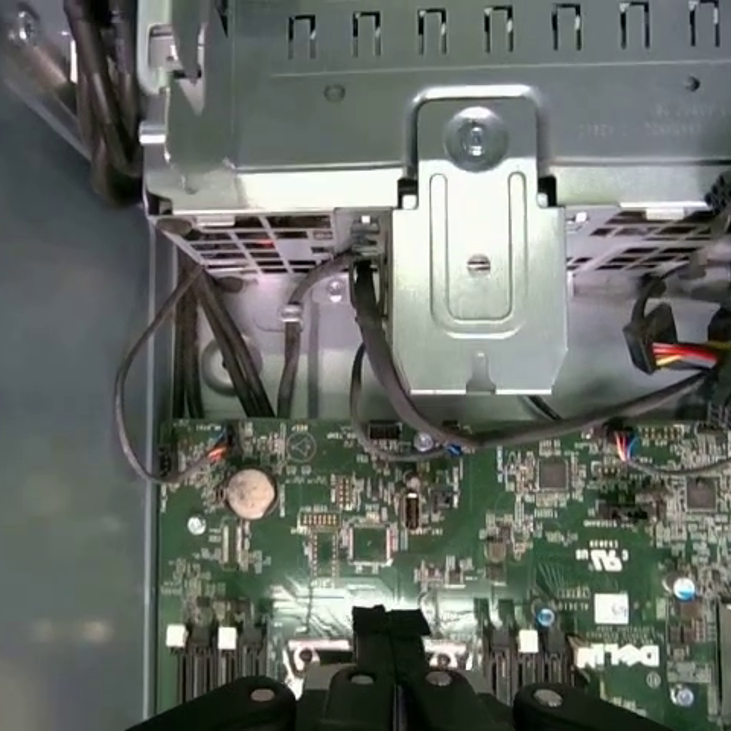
- the spot where the metal drive cage at x=472, y=229 is: what camera-relative move (left/right, up/down, forward/back) gets the coin battery at x=252, y=489 there? No need to be exact.
- right 70 mm, up 88 mm, back 77 mm
- Is the gripper opening of 9.2 mm wide enough to fit around the coin battery?
- nope
